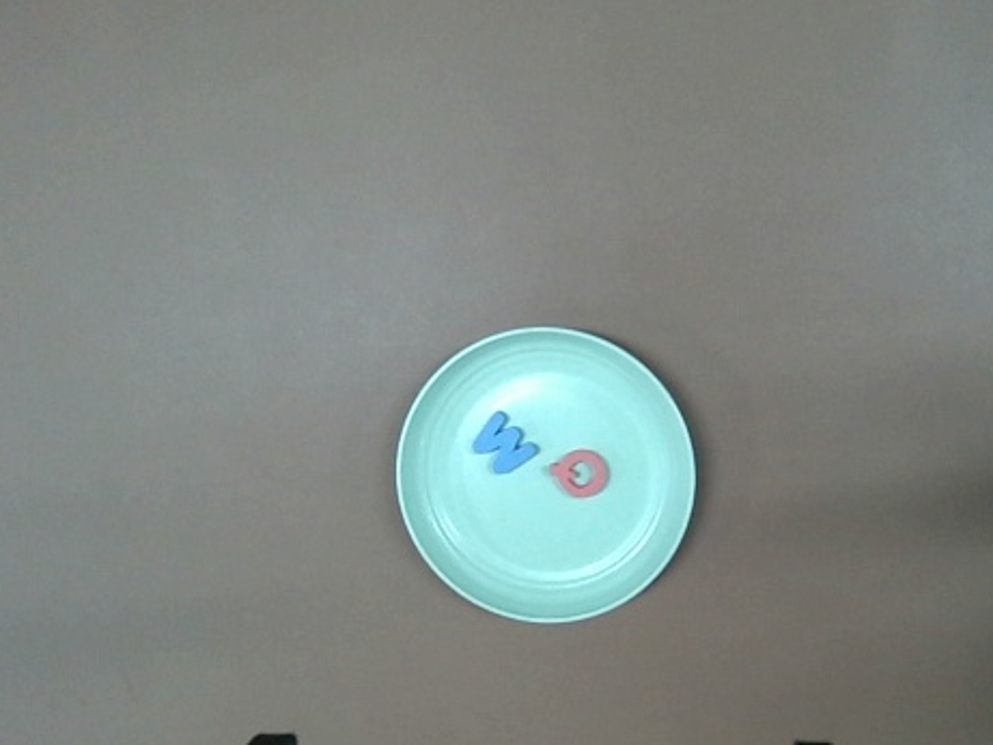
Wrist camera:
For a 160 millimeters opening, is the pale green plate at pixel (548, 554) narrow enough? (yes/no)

no

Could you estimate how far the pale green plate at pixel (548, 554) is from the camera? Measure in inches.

Looks like 23.0 inches.

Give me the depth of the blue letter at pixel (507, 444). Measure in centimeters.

57.2 centimeters from the camera.

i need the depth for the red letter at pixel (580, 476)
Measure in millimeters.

That's 574 millimeters.

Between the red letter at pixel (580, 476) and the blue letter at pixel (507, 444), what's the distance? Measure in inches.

approx 2.2 inches

